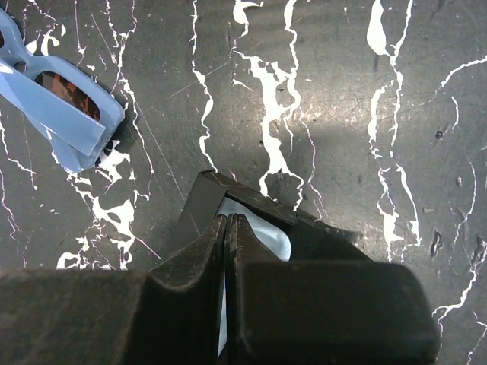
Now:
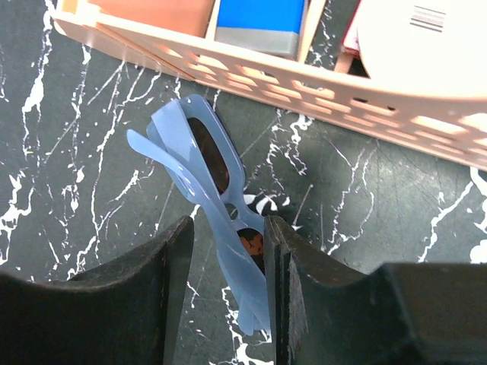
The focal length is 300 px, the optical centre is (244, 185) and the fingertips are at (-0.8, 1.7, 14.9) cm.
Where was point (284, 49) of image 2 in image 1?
out of view
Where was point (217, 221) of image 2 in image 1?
out of view
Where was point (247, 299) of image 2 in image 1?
[50, 128]
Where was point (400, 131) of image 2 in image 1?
out of view
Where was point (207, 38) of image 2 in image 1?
out of view
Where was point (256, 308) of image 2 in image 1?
[68, 136]
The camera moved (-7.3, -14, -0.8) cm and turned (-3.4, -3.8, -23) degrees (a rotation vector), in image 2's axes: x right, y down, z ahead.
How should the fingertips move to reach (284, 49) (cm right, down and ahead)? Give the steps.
In image 1: out of view, so can't triangulate
Depth ≈ 14.6 cm
Right of the camera = (x - centre x) * depth / focal length = (284 - 244) * 14.6 / 300 = 1.9 cm
Down from the camera = (y - centre y) * depth / focal length = (49 - 185) * 14.6 / 300 = -6.6 cm
Offset = (right, down, depth) - fingertips = (1.9, -6.6, 14.6) - (-0.8, 1.7, 14.9) = (2.7, -8.3, -0.3) cm
If I closed now, would that point be between the fingertips? no
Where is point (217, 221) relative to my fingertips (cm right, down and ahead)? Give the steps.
In image 1: out of view, so can't triangulate
Depth ≈ 16.3 cm
Right of the camera = (x - centre x) * depth / focal length = (217 - 244) * 16.3 / 300 = -1.5 cm
Down from the camera = (y - centre y) * depth / focal length = (221 - 185) * 16.3 / 300 = 2.0 cm
Offset = (right, down, depth) - fingertips = (-1.5, 2.0, 16.3) - (-0.8, 1.7, 14.9) = (-0.7, 0.3, 1.4) cm
If I closed now, would that point be between the fingertips? maybe
